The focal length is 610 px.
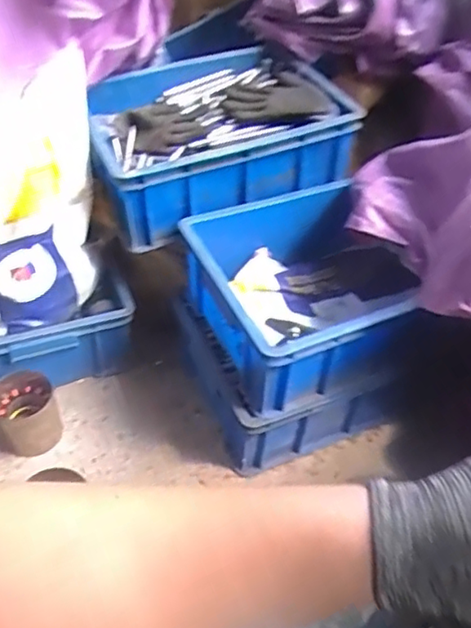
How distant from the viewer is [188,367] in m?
0.991

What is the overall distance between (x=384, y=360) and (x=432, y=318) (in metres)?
0.088

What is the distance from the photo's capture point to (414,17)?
38.72 inches

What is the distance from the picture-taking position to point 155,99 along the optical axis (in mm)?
1032

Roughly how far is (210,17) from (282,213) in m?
0.562

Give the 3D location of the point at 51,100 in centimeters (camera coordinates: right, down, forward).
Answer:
(-28.5, -33.1, 93.9)

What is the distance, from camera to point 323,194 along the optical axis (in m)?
0.967

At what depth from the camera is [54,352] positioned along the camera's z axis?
3.103 feet

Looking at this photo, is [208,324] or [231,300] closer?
[231,300]

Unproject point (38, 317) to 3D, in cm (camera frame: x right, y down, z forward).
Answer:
(-29.9, 0.5, 91.8)

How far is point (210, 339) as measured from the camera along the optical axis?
957 mm

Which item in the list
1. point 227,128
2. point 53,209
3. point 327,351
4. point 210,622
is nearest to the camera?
point 210,622

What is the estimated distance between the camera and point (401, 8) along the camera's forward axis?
96.7 centimetres

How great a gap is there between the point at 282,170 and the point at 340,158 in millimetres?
110

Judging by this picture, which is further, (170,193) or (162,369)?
(162,369)

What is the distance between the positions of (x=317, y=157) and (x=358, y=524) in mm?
749

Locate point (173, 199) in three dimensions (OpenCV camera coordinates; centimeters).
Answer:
(-9.0, -16.5, 87.9)

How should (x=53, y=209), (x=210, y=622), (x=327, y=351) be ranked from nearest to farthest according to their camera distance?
(x=210, y=622), (x=327, y=351), (x=53, y=209)

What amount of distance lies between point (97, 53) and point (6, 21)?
16.9cm

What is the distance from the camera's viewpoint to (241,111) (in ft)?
3.228

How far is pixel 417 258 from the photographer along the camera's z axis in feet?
2.678

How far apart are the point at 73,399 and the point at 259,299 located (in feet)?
1.178
